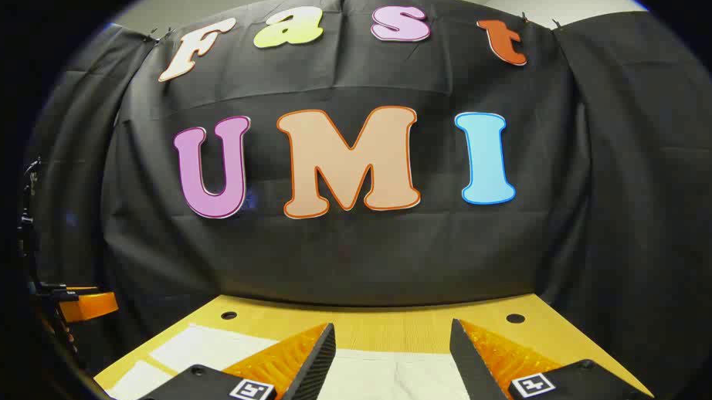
how far away is the table seen at (388,330) from the camera in this shot -> 54.8 cm
Which object has the greater depth, point (322,131) or point (415,347)? -> point (322,131)
In terms of distance to the camera, which is greater: point (427,235) or point (251,380)? -> point (427,235)
In terms of distance to the camera, which is greater: point (315,124) or point (265,354)? -> point (315,124)
Is point (424,291) more distant from the camera than 30 cm? Yes or no? -> yes
